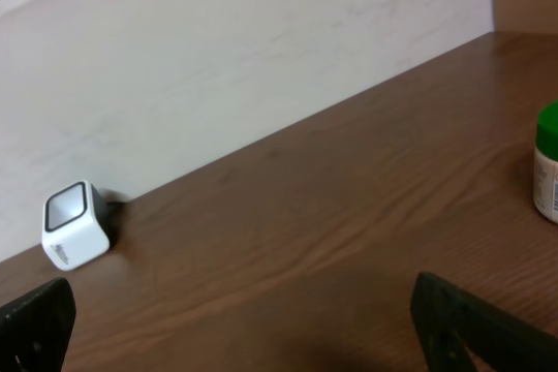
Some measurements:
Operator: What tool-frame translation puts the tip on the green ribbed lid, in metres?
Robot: right by 0.186 meters, then up by 0.020 meters, then forward by 0.122 meters
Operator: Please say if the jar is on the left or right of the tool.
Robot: right
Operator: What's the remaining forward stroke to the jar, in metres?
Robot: approx. 0.137 meters
